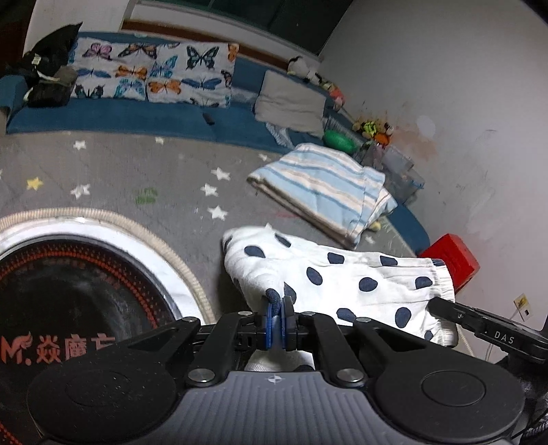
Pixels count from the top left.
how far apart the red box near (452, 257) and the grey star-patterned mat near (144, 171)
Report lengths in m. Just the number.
1.428
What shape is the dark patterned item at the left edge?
Round
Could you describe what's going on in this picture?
A black gripper is reaching over a grey surface patterned with stars, with a white cloth covered in dark spots at its jaws. A striped folded cloth lies farther back, near a blue seat with patterned cushions. Part of a round, dark patterned item is at the left.
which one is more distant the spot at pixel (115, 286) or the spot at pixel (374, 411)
spot at pixel (115, 286)
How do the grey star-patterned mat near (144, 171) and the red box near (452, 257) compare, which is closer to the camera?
grey star-patterned mat
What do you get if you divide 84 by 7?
12
